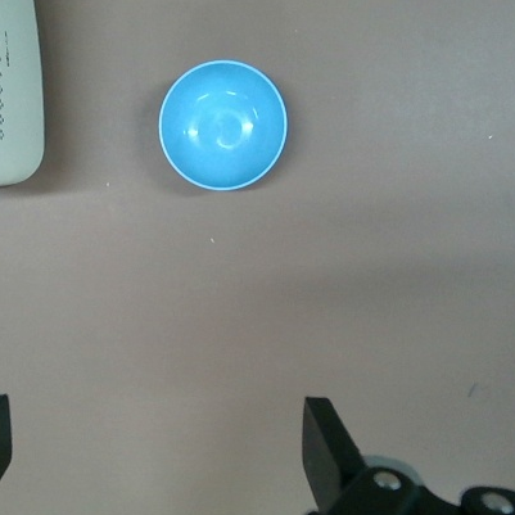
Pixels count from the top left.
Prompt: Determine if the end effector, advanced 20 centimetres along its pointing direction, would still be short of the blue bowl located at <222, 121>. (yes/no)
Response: yes

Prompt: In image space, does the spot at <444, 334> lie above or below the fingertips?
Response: above

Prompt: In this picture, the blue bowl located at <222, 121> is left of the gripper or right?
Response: right

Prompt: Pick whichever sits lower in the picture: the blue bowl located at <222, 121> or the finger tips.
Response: the finger tips

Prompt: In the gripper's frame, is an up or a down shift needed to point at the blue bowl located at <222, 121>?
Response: up

